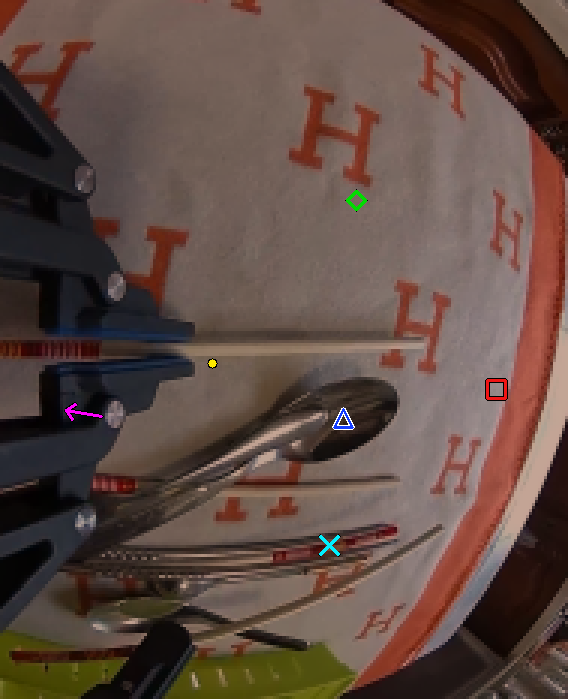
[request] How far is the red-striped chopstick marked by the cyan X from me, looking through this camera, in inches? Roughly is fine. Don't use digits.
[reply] Seven inches
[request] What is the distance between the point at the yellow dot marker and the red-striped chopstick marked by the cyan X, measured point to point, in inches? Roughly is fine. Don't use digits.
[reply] Five inches
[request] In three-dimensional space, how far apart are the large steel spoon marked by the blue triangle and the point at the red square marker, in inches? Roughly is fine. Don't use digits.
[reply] Six inches
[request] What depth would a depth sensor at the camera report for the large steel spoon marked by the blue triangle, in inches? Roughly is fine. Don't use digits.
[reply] Six inches
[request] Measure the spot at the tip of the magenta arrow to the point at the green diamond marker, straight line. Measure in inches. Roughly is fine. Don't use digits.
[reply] Six inches
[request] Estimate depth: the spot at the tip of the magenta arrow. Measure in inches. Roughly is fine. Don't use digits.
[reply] Three inches
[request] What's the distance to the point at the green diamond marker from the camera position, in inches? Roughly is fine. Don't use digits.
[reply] Six inches
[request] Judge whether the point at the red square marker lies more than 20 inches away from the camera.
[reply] No
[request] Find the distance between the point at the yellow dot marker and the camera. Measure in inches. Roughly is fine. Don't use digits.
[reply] Six inches
